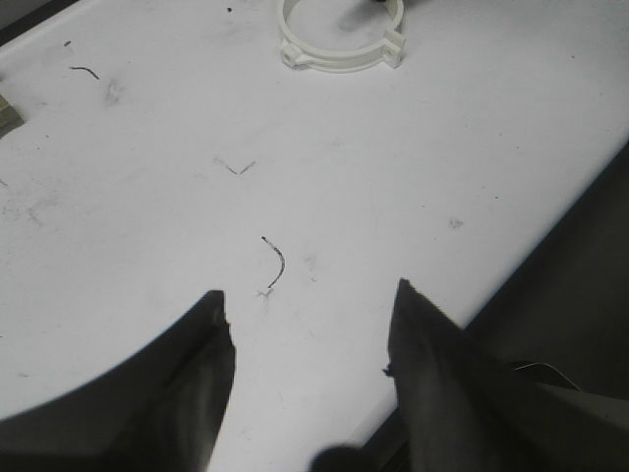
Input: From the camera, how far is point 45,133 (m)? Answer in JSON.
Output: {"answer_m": 0.43}
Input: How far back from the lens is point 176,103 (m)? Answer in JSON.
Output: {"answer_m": 0.44}
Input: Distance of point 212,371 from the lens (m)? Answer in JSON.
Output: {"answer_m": 0.10}
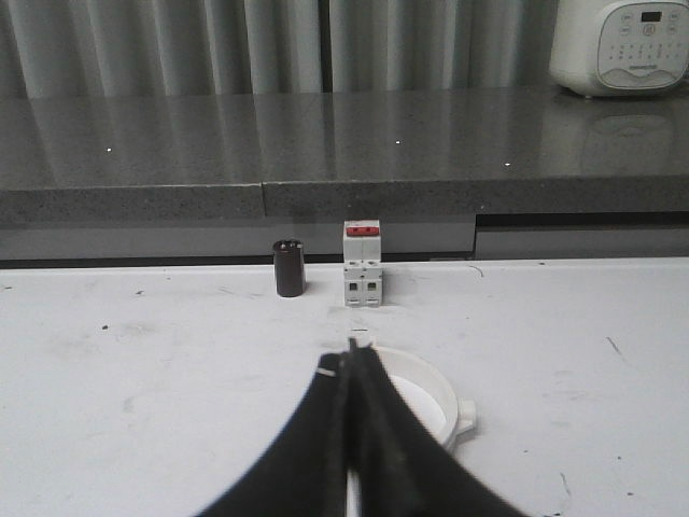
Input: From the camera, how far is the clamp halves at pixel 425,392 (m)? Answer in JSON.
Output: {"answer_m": 0.40}
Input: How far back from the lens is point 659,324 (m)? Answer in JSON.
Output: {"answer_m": 0.46}
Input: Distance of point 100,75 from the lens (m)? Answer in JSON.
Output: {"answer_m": 1.16}
